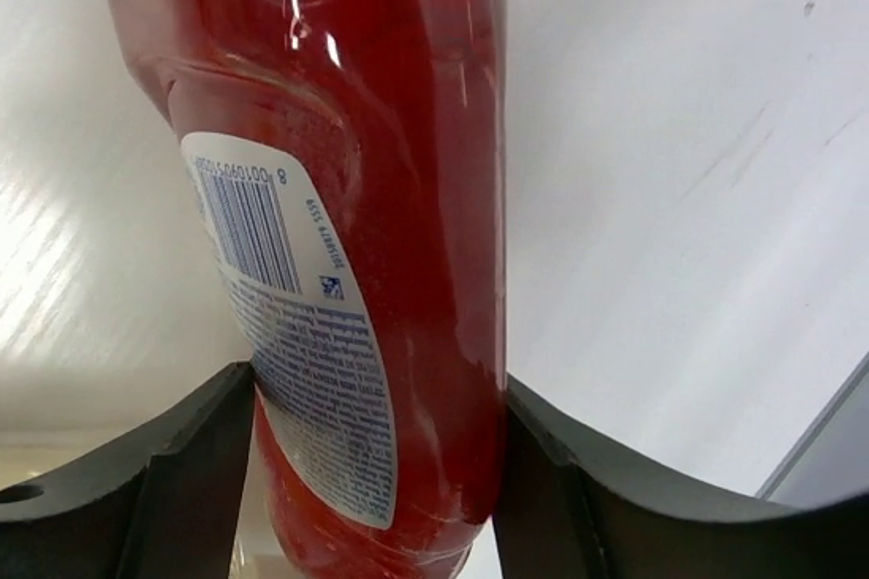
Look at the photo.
Operator: How far the fingers are from the bottle @ <315, 52>? (Unit: centimetres) Spell it out.
Robot: eight centimetres
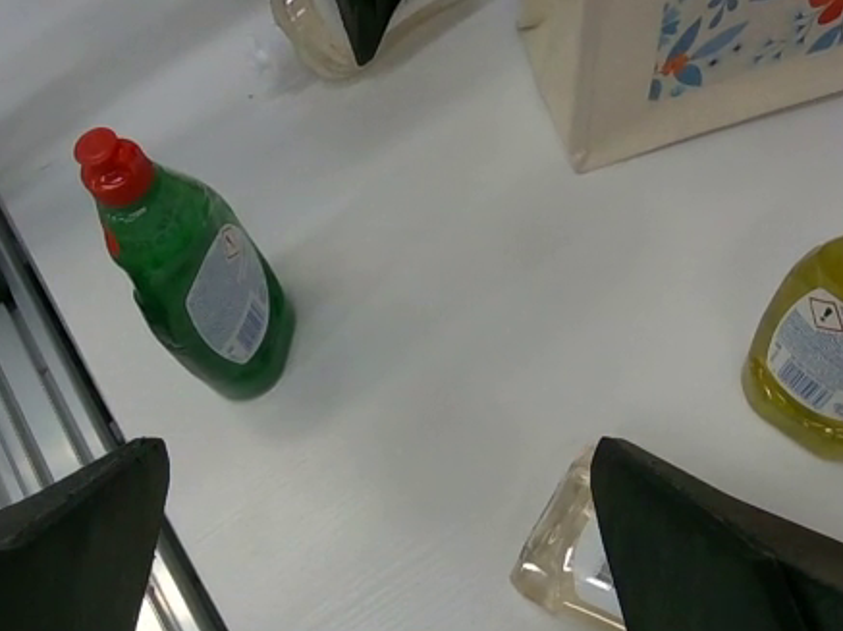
Operator: How far the fingers are from the red cap @ <118, 172>? (Unit: centimetres) Spell it out.
Robot: twenty-four centimetres
